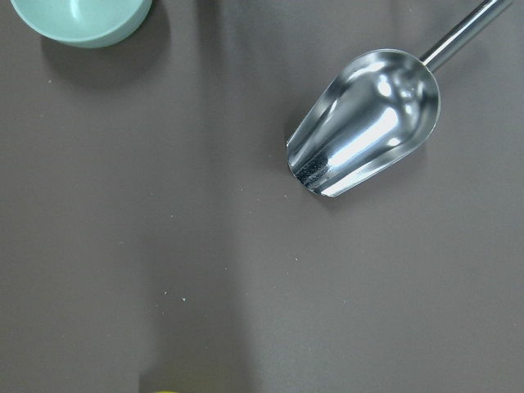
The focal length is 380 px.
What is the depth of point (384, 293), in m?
0.37
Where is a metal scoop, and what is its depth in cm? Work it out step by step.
Pixel: (375, 114)
Endpoints: (365, 54), (436, 119)
Apparent size = sqrt((436 - 365)**2 + (119 - 54)**2) = 96 px
True size ~ 8.5 cm
Depth = focal length * true size / apparent size = 380 * 8.5 / 96 = 33.6 cm
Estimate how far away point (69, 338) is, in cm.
37.6
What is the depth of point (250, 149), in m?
0.38
